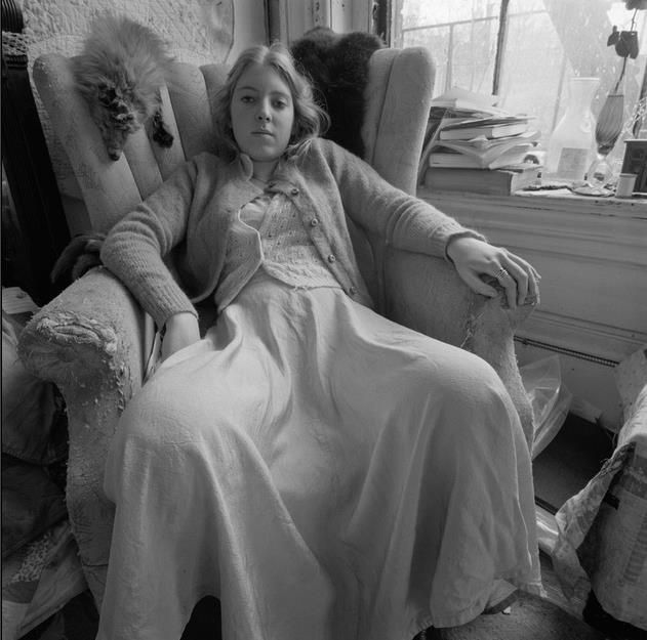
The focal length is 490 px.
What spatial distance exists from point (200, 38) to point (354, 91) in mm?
709

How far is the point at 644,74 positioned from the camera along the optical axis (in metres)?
1.50

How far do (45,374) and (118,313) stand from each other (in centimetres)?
16

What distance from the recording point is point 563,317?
64.2 inches

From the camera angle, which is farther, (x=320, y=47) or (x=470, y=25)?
(x=470, y=25)

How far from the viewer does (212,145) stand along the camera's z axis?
1.36 m

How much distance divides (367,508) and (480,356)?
379mm

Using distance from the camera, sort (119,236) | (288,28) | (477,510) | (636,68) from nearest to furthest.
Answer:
1. (477,510)
2. (119,236)
3. (636,68)
4. (288,28)

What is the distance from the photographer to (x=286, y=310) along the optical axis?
102 centimetres

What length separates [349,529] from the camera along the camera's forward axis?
0.80 m

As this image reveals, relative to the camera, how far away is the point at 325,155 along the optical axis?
129 centimetres

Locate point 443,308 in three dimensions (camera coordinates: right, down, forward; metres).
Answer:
(0.26, -0.02, 1.04)

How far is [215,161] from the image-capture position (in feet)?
4.15

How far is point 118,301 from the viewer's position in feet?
3.04

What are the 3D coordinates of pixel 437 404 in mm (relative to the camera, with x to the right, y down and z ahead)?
(183, 137, 781)

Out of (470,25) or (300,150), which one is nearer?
(300,150)

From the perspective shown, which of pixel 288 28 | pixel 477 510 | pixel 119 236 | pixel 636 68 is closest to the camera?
pixel 477 510

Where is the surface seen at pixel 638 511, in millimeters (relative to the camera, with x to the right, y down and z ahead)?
(561, 342, 866)

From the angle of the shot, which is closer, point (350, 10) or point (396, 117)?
point (396, 117)

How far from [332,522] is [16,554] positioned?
0.64m

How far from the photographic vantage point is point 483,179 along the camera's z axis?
1.56 metres

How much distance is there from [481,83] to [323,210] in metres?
1.08

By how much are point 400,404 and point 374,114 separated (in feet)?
3.03
